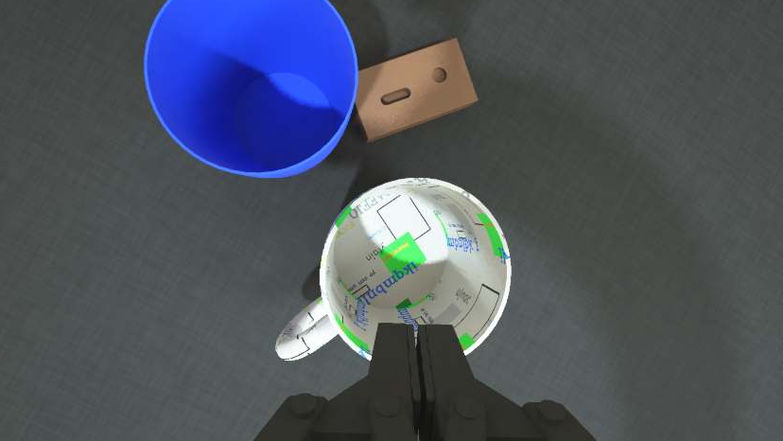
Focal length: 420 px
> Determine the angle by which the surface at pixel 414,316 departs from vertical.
6 degrees
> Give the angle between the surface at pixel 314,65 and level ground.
83 degrees
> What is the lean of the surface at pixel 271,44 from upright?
6 degrees
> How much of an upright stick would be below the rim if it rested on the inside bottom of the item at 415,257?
7.8 cm
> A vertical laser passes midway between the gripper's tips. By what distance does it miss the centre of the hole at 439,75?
11.7 cm
